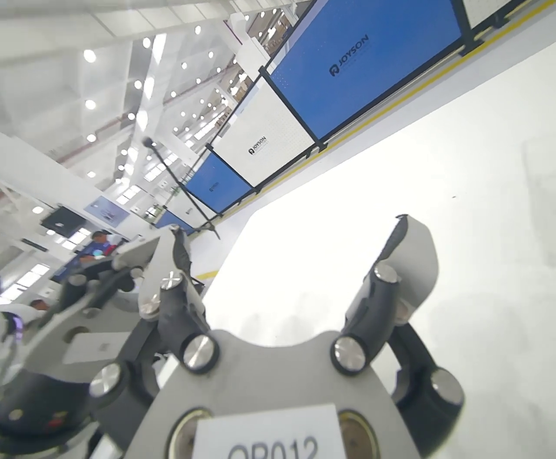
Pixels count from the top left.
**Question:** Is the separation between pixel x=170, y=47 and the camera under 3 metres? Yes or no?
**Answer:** no

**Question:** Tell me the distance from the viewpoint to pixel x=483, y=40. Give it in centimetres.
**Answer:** approximately 139.8 centimetres

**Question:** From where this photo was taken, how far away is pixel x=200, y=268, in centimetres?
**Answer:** approximately 293.2 centimetres

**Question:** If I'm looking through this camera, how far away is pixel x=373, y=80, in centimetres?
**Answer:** approximately 184.2 centimetres

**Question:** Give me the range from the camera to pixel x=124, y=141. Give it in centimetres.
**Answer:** approximately 648.1 centimetres

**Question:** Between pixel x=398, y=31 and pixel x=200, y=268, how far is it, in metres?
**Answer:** approximately 3.405 metres

